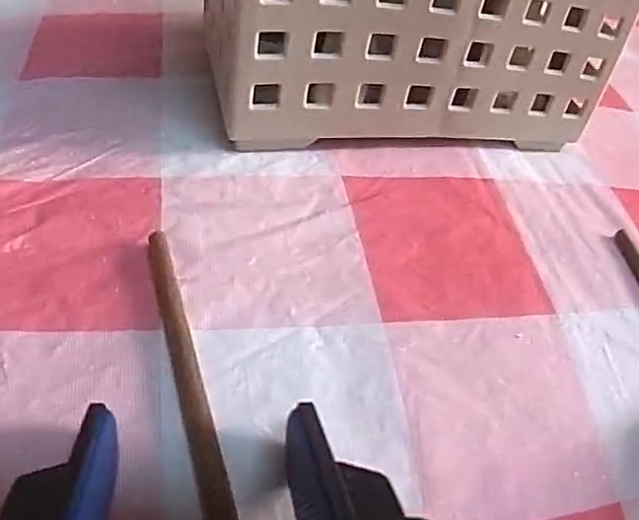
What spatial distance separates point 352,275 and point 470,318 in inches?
1.40

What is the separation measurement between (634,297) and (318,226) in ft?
0.361

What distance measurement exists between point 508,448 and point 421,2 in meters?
0.124

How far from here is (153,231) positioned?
163mm

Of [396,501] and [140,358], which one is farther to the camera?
[140,358]

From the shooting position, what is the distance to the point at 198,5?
266mm

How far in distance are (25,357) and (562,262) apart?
0.163 m

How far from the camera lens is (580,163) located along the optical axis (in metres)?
0.231

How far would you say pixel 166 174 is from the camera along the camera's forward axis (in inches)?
7.25

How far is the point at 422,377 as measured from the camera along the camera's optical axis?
152 millimetres

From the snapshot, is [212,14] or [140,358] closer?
[140,358]

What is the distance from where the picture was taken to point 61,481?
0.084m

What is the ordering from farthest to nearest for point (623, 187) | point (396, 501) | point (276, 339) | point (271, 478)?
point (623, 187) → point (276, 339) → point (271, 478) → point (396, 501)

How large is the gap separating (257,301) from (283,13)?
80 millimetres

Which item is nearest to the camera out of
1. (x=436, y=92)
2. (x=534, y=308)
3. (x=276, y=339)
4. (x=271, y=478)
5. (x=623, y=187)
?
(x=271, y=478)

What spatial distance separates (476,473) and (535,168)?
0.418 ft

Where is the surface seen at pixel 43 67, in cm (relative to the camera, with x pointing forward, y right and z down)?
(21.5, -10.6, -7.8)

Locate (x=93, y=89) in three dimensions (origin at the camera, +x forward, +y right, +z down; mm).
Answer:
(209, -82, -64)

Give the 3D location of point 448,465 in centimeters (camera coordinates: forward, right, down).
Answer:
(13.7, 3.2, 4.8)

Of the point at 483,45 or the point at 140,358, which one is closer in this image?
the point at 140,358

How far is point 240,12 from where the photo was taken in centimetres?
15.7

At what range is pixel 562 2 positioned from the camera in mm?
175

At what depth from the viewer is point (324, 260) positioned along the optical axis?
0.171 metres
